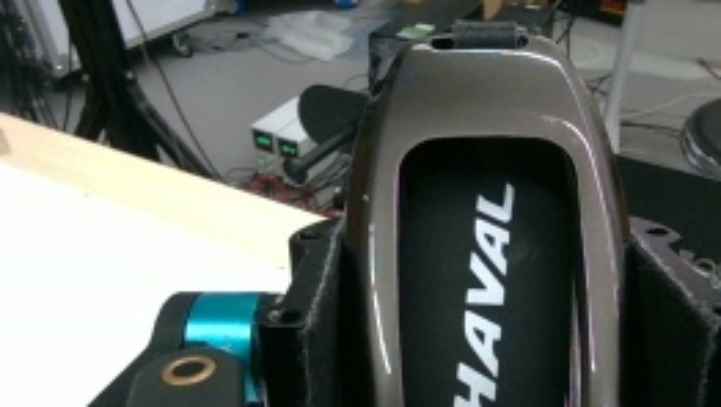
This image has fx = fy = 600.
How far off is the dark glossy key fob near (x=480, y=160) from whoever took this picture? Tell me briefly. 8.4 cm, roughly.
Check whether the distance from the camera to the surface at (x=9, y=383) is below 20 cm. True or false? false
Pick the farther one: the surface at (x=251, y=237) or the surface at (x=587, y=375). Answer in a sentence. My answer is the surface at (x=251, y=237).
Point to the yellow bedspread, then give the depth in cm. I don't see the yellow bedspread anywhere in the frame.
